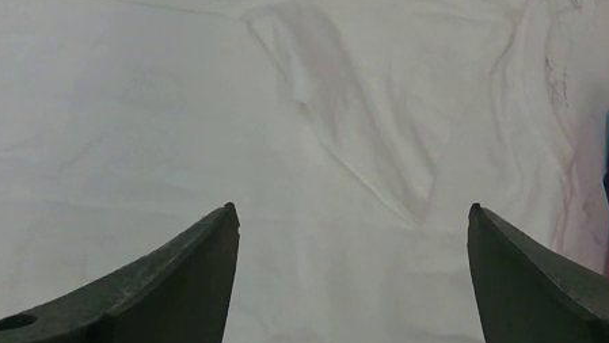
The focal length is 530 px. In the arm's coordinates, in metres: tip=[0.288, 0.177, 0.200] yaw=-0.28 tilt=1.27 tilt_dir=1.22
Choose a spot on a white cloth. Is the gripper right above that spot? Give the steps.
White cloth: pixel (109, 98)
Spot straight below the gripper: (287, 298)
Offset right in the picture: about -0.118 m
Offset up in the picture: about 0.119 m
Picture right, in the arm's axes = (cos(yaw), sin(yaw)) = (cos(-0.28), sin(-0.28)) = (0.961, -0.276)
Picture up, in the arm's axes = (-sin(yaw), cos(yaw)) = (0.276, 0.961)
Move = offset right * picture right + offset up * picture up = -0.118 * (0.961, -0.276) + 0.119 * (0.276, 0.961) = (-0.081, 0.147) m
Goal = tip + move = (0.288, 0.177) + (-0.081, 0.147) = (0.207, 0.324) m
Length of the move = sqrt((-0.081)^2 + 0.147^2) = 0.168 m
Lined up (within 0.02 m)? 0.168 >= 0.02, so no
